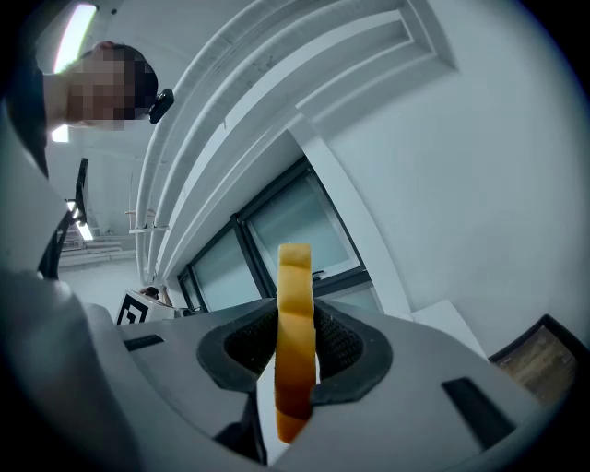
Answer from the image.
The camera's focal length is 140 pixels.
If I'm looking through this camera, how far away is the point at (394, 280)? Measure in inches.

~18.1in

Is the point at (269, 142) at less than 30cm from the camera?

no

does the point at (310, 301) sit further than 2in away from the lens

yes

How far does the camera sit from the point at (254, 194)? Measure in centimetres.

~109.9cm

